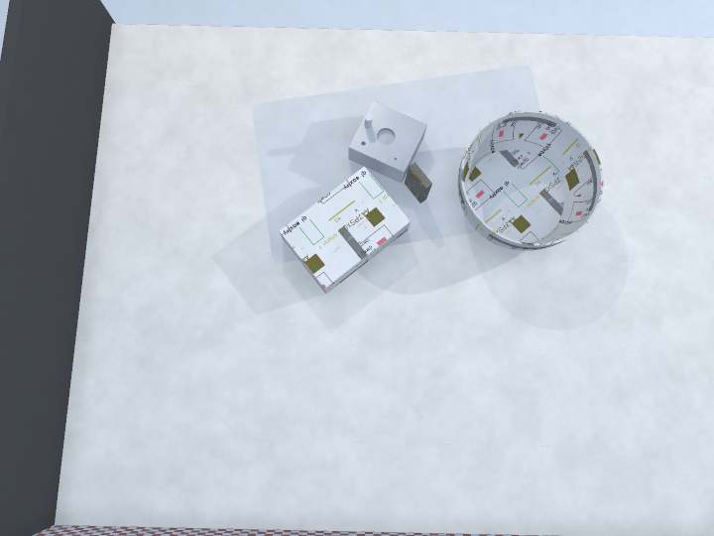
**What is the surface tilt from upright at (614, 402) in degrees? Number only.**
90

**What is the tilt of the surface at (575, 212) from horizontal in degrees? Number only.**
73

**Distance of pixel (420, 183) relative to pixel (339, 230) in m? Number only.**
0.17

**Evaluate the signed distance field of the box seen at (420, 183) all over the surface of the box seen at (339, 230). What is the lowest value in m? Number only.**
0.05

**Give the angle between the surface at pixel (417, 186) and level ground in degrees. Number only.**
89

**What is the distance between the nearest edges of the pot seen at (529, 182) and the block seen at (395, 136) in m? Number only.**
0.09

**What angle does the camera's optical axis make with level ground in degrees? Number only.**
79

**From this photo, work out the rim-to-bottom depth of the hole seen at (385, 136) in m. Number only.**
0.01

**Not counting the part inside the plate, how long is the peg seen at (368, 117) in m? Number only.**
0.03

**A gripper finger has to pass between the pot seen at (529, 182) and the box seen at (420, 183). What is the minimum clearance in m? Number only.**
0.05

